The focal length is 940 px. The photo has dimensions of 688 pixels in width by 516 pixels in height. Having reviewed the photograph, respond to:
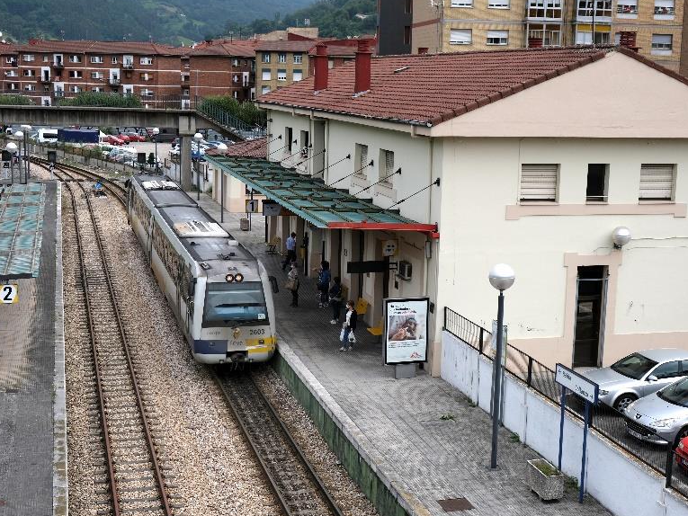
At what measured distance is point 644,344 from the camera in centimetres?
2186

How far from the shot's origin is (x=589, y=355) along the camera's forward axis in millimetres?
21834

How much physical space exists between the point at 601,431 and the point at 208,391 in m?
9.29

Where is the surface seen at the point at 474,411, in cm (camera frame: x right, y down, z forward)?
(248, 291, 1791)

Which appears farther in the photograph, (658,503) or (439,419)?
(439,419)

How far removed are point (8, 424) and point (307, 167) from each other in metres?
16.9

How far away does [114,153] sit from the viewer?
7852 cm

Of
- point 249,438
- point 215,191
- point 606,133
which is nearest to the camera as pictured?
point 249,438

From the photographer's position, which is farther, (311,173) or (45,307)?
(311,173)

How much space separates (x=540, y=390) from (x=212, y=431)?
6.15 meters

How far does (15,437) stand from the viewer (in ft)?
49.7

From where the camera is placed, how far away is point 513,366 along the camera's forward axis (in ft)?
56.6

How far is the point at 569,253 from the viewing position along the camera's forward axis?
20958 millimetres

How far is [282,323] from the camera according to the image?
24.5m

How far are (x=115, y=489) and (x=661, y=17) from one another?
52.2 meters

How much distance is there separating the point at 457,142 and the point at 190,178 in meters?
38.2

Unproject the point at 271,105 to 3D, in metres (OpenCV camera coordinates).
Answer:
(-2.70, -5.65, 35.00)

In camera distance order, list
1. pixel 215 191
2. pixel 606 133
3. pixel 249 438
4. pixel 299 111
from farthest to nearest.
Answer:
pixel 215 191, pixel 299 111, pixel 606 133, pixel 249 438

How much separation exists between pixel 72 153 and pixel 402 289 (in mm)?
59702

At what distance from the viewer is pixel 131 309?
27.4 metres

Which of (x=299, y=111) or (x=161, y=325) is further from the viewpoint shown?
(x=299, y=111)

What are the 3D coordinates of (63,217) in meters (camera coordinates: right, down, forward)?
(-13.38, -1.95, 45.07)

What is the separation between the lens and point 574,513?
13490 mm
